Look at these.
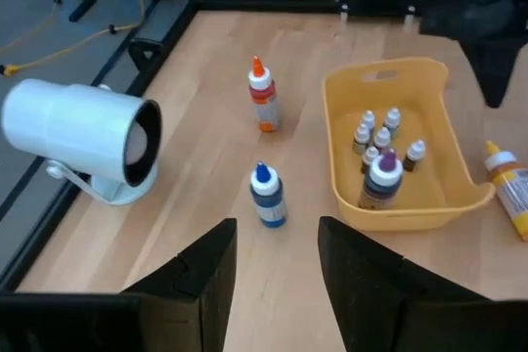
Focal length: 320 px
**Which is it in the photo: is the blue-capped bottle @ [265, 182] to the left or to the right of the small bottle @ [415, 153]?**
left

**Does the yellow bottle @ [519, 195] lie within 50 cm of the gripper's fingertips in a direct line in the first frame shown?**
yes

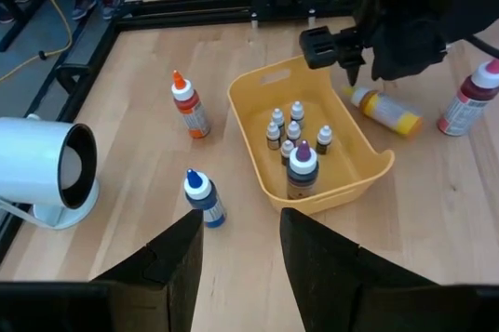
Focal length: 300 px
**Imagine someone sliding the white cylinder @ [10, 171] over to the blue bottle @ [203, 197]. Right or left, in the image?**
right

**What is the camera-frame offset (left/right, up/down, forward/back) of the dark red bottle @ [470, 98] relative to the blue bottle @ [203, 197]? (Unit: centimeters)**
right by 30.7 cm, then up by 11.3 cm, then forward by 1.8 cm

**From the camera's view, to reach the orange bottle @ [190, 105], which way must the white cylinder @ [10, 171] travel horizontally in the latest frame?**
right

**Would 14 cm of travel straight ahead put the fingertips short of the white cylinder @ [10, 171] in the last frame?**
yes

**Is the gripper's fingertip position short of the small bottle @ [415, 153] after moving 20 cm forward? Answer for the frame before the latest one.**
yes

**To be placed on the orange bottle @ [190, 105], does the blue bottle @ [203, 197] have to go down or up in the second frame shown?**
up

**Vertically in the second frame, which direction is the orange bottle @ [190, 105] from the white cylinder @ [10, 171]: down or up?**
up

